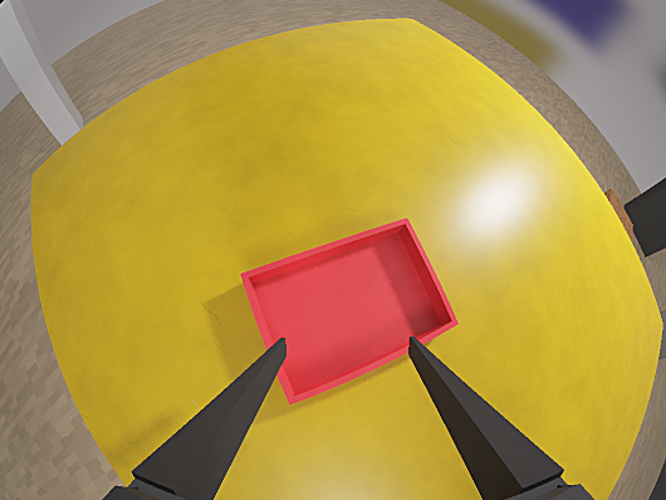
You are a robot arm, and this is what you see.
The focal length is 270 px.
Query: Of the two, the tray seen at 347,307 and pixel 425,156, which one is farther back? Return JSON.
Result: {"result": "pixel 425,156"}
Query: Give me the range from the camera to pixel 221,189. (Unit: meters) Return JSON.
Result: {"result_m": 0.263}
Query: Which is more close to camera, pixel 251,130 or pixel 274,297? Return JSON.
Result: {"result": "pixel 274,297"}
Query: Does pixel 324,168 fall at a range of less than 0.5 m from the camera? Return JSON.
Result: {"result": true}
Query: How far from the camera would you say pixel 147,181 is (meters)? Return JSON.
Result: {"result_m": 0.256}
Query: Pixel 591,300 — depth (meters)? Return JSON.
Result: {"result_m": 0.279}
Query: How much is the distance from pixel 251,130 to the tray seen at 347,307 (meters)? Return JSON.
Result: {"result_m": 0.238}
Query: Distance, pixel 147,181 to pixel 324,168 (meters)? Return JSON.
Result: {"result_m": 0.211}
